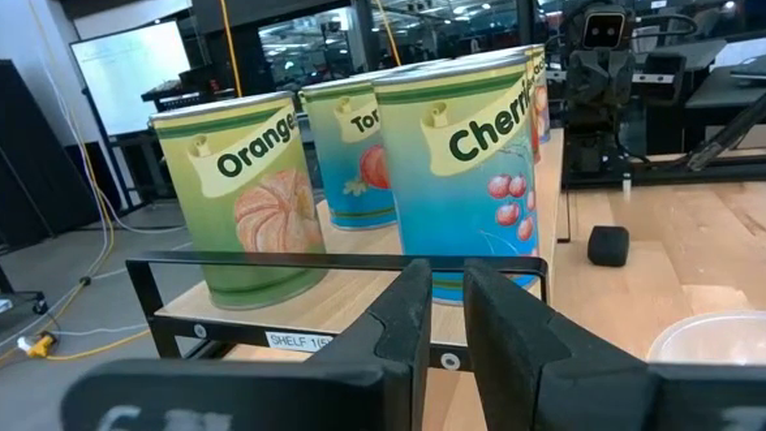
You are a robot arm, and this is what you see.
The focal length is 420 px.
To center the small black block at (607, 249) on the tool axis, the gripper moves 21.6 cm right and 15.7 cm down.
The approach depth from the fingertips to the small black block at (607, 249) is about 32.9 cm.
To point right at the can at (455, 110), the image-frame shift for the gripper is up.
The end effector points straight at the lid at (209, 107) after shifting 9.7 cm left and 3.1 cm up.
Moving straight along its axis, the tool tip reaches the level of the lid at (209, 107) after 9.1 cm.
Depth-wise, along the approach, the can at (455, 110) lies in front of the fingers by 6.2 cm.
